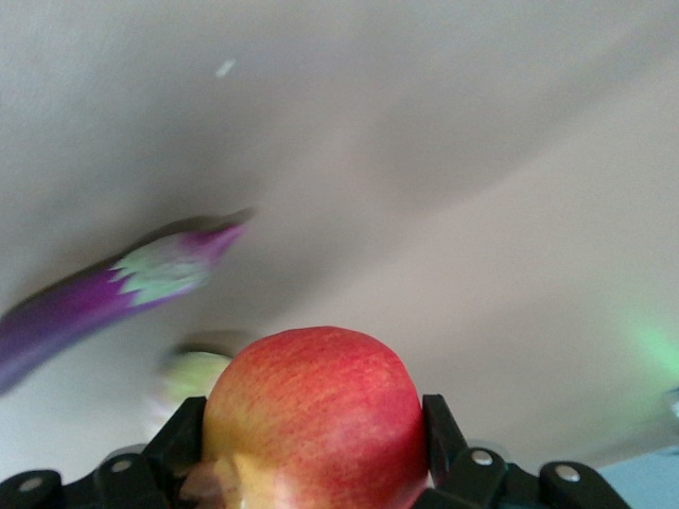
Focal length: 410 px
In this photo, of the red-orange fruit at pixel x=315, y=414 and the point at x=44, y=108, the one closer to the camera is the red-orange fruit at pixel x=315, y=414.
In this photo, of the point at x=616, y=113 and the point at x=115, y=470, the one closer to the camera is the point at x=115, y=470.
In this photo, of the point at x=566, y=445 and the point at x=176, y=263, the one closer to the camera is the point at x=176, y=263.
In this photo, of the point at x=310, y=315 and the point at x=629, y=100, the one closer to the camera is the point at x=629, y=100.
